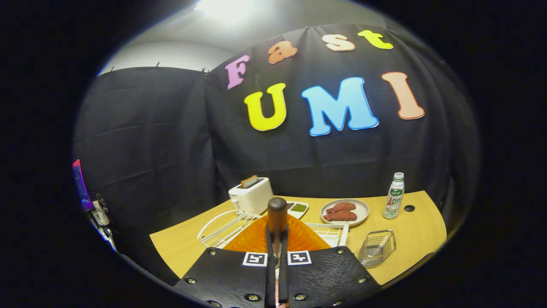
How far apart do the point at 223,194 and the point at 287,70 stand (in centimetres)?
118.7

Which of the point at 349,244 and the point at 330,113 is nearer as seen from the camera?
the point at 349,244

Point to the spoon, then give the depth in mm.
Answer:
(277, 222), 94 mm

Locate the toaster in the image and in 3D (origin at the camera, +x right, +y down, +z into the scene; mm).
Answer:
[251,194], at (-112, 171, 567)

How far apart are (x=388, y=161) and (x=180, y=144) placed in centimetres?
127.8

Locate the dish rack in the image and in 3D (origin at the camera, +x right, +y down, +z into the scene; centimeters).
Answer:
[224,229], at (-18.2, 27.1, 39.7)

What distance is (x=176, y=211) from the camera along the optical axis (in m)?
0.729

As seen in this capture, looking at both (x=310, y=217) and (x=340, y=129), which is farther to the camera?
(x=340, y=129)

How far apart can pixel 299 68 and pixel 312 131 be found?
0.458 m

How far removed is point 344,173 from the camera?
646 mm

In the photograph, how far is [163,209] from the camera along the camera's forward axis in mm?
648

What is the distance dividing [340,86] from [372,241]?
30.30 inches

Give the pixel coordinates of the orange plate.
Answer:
(256, 237)

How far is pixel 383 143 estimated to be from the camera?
52.0 cm

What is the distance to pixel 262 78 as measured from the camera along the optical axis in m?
0.790

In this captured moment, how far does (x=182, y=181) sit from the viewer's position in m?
0.824

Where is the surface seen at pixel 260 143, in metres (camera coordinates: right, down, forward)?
(-0.110, -0.112, 0.871)

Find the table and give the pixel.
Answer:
(410, 231)

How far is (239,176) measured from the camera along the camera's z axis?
1.004 meters

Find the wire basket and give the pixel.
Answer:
[377, 247]

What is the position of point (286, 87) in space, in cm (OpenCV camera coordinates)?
(5.1, -48.8, 72.7)

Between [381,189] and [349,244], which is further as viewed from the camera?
[381,189]

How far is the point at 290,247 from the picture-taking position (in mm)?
82
